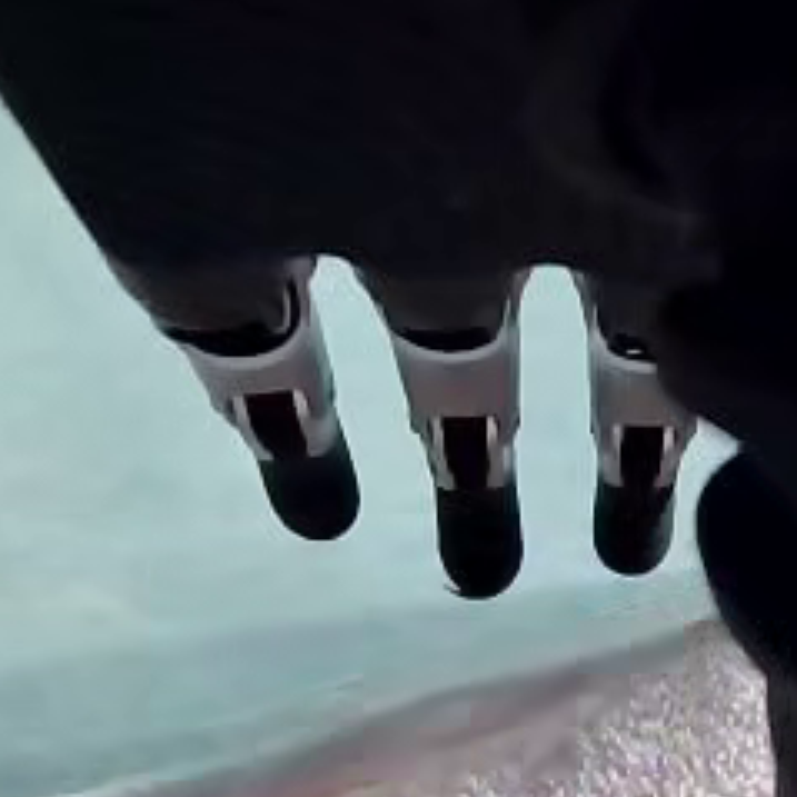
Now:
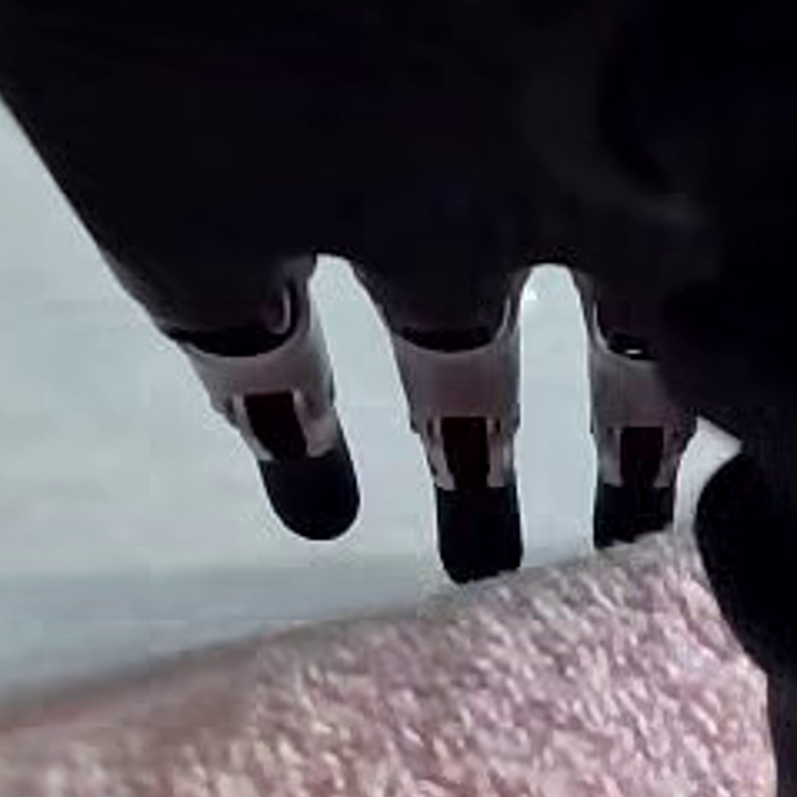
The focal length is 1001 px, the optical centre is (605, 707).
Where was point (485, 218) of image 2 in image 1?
on the gripper
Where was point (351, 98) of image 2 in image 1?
on the gripper
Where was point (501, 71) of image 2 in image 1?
on the gripper
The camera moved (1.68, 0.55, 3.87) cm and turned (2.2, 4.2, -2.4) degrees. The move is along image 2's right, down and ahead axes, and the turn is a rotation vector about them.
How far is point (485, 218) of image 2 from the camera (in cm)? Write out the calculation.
Match in image 1: it moves with the camera, so can't triangulate
Depth by eye: about 7.8 cm
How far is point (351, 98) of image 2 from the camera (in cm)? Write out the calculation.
Match in image 1: it moves with the camera, so can't triangulate
Depth by eye: about 6.9 cm
